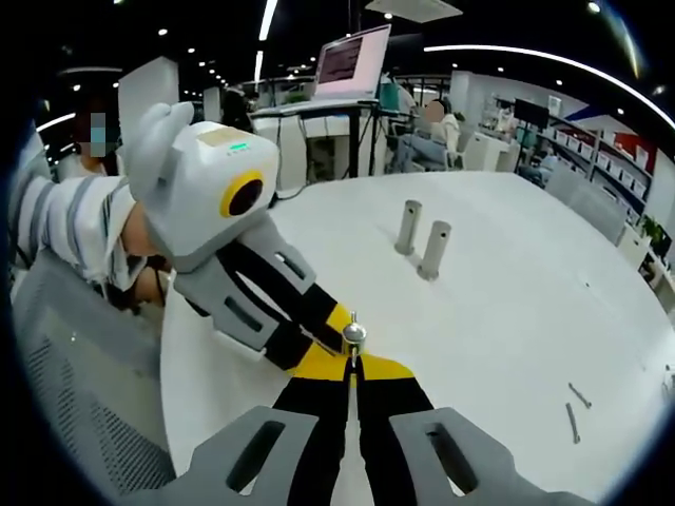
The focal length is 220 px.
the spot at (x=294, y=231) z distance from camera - 30.3cm
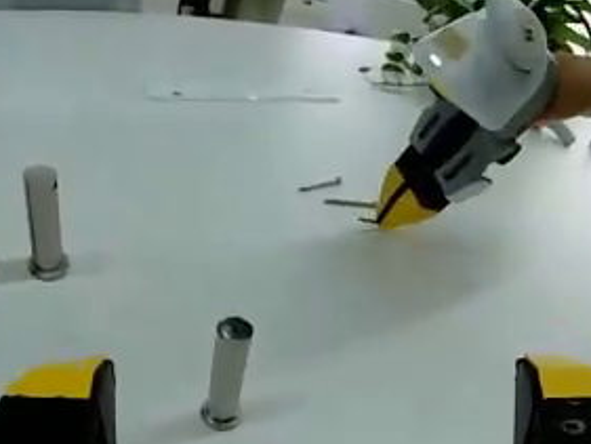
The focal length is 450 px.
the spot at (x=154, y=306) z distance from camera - 24.2cm
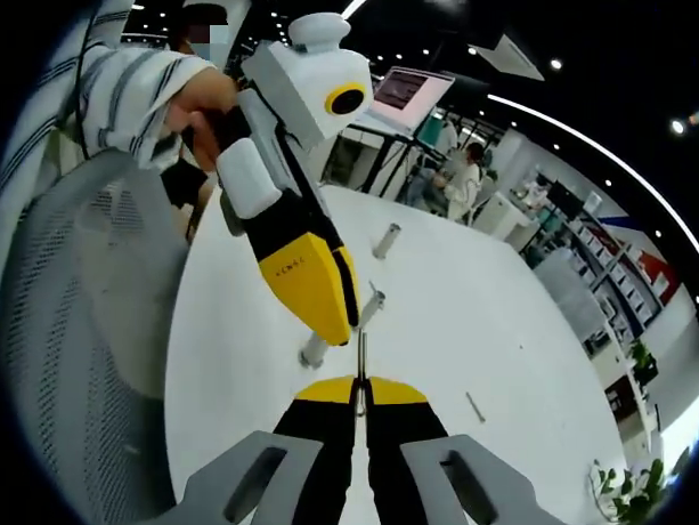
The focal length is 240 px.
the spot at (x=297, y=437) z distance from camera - 5.7cm
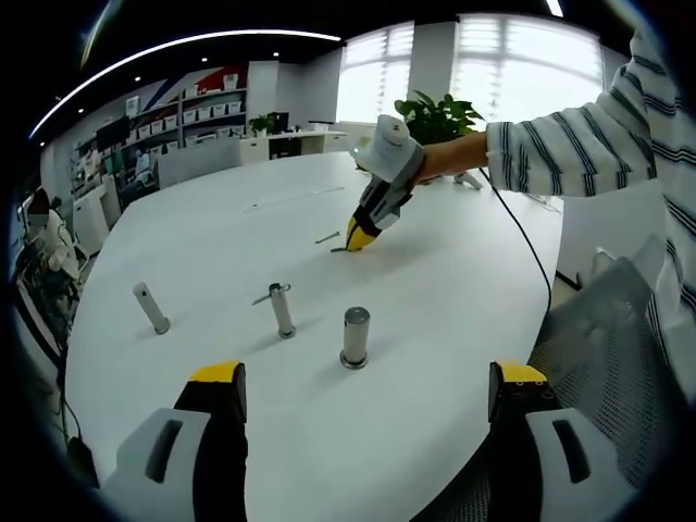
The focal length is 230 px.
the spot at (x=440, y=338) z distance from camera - 23.6cm
